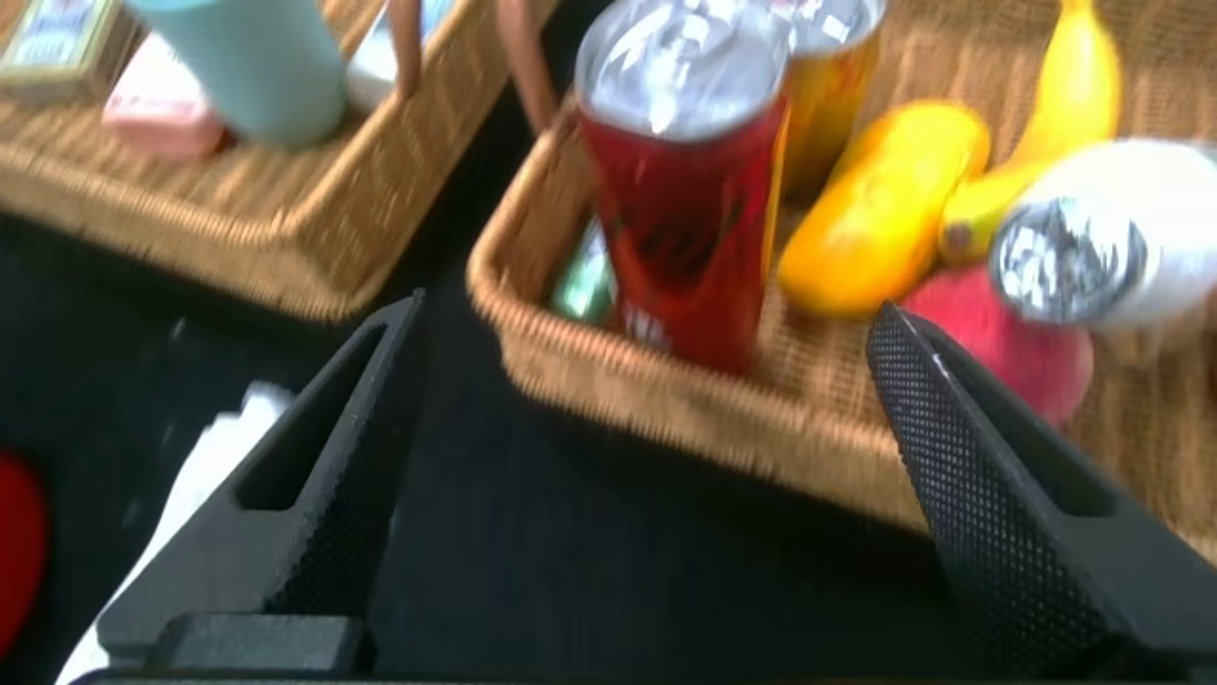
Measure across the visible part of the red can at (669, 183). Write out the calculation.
Real size ≈ 4.8 cm
Opposite edges: (598, 181), (776, 187)
Apparent size = √((776 - 598)² + (187 - 181)²) = 178 px
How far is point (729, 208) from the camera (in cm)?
15.9
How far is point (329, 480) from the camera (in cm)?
9.3
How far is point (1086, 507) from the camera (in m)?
0.08
